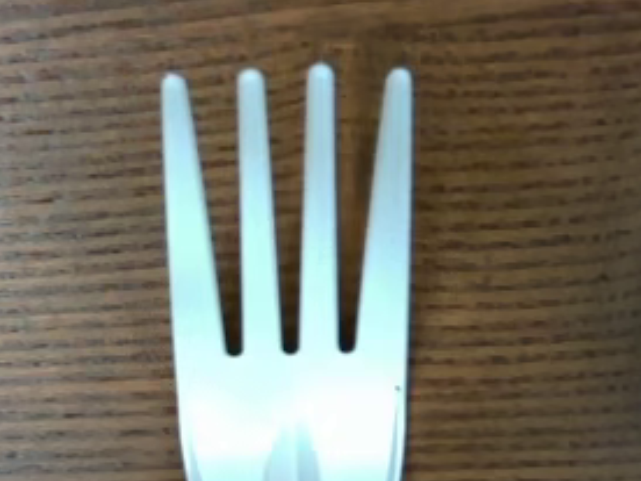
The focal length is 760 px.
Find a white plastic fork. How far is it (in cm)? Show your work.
Pixel: (289, 417)
Edges: (179, 415), (405, 415)
Span in the image = 405 − 179 = 226 px
Real span ≈ 2.7 cm
Depth = focal length × real span ÷ span in the image = 760 × 2.7 ÷ 226 = 9.1 cm
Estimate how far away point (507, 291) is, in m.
0.089
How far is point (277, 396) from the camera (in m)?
0.089
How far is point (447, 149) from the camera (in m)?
0.086
